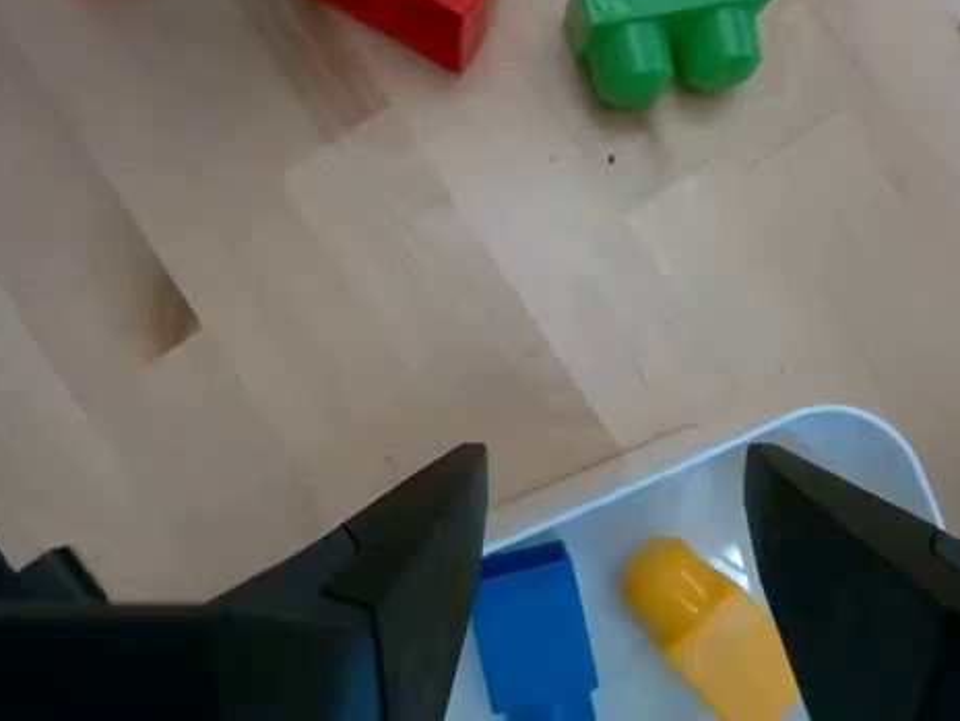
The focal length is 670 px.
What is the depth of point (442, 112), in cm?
23.4
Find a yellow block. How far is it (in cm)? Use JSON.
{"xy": [717, 629], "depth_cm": 20.7}
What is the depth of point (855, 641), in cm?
7.3
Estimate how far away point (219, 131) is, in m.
0.228
